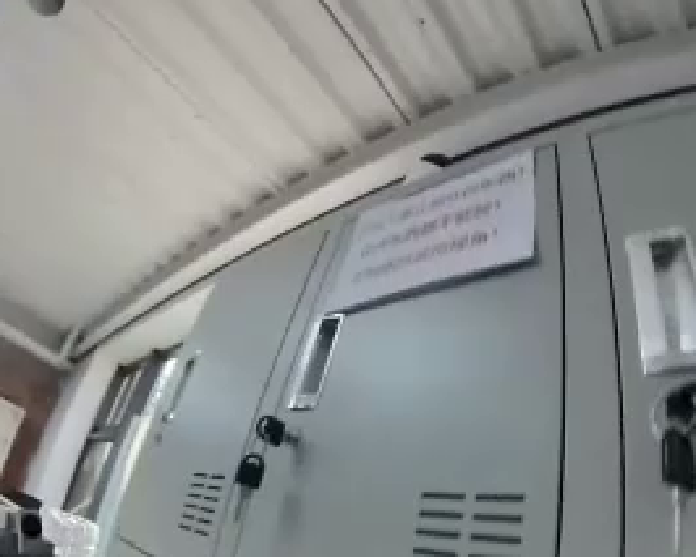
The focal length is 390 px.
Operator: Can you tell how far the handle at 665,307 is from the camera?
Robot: 18.0 centimeters
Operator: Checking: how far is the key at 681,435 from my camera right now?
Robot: 12.4 centimeters
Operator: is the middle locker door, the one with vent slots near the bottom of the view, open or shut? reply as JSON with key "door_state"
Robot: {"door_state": "shut"}
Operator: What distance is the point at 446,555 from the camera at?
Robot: 17.4 centimeters
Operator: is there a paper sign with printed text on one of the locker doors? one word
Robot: Yes
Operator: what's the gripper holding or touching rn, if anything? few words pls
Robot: nothing visible
